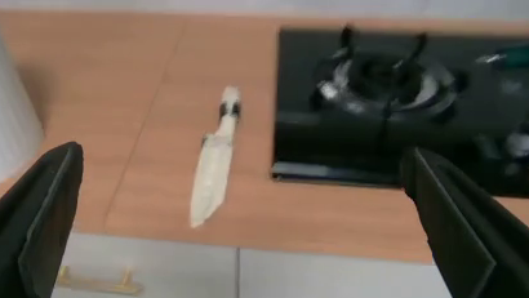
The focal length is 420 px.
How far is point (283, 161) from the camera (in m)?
0.555
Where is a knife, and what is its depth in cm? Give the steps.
Pixel: (213, 176)
Endpoints: (199, 154), (231, 160)
Apparent size = √((231 - 199)² + (160 - 154)²) = 33 px
Physical size ≈ 4.3 cm
Depth = focal length · physical size / apparent size = 420 · 4.3 / 33 = 54.7 cm
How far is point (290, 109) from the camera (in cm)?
62.6
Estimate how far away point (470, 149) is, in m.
0.565
